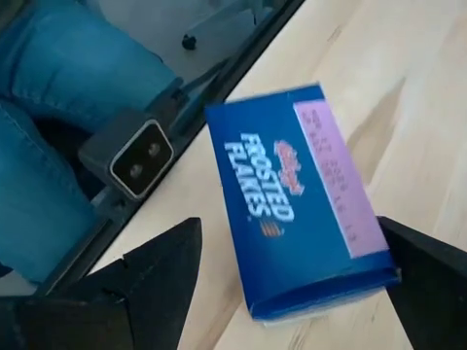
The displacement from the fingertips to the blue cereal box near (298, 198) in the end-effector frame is 0.1 centimetres to the right, 1.7 centimetres up and 1.2 centimetres back.
